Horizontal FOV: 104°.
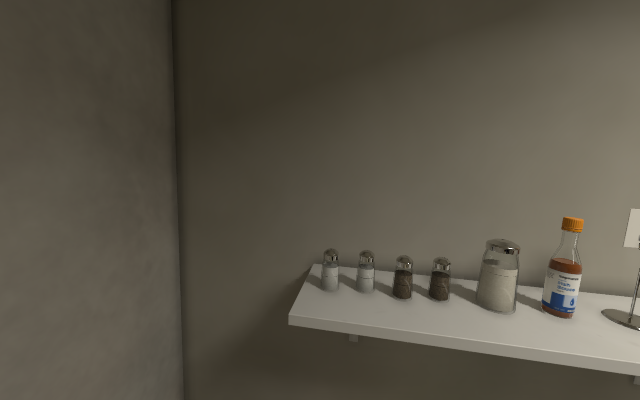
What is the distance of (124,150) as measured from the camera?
21.70 inches

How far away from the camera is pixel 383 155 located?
2.013 ft

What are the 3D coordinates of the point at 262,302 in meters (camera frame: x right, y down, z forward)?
(-0.165, 0.294, 0.718)

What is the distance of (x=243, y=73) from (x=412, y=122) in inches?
17.44

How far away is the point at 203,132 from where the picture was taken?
2.238ft

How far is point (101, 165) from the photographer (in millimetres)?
504

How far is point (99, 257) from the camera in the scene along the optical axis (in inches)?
20.17

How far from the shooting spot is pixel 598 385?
60.0 centimetres

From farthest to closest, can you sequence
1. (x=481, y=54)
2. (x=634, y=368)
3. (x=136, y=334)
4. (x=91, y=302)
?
(x=136, y=334) > (x=481, y=54) > (x=91, y=302) > (x=634, y=368)

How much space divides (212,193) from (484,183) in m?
0.696

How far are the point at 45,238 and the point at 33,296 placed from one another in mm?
94

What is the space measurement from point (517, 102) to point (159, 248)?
93.8 centimetres

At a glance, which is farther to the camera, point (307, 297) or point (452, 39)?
point (452, 39)

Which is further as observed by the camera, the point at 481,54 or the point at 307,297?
the point at 481,54

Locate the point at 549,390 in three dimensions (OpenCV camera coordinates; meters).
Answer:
(0.568, 0.472, 0.619)

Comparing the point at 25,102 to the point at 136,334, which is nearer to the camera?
the point at 25,102

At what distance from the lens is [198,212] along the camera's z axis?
715 millimetres

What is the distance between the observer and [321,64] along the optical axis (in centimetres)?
61.0

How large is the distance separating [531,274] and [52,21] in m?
1.068

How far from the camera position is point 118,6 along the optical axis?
1.698 feet

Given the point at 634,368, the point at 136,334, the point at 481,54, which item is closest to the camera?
the point at 634,368

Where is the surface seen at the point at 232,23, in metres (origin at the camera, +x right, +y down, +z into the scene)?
(-0.221, -0.447, 0.633)

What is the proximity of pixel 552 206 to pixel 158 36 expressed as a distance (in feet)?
3.348
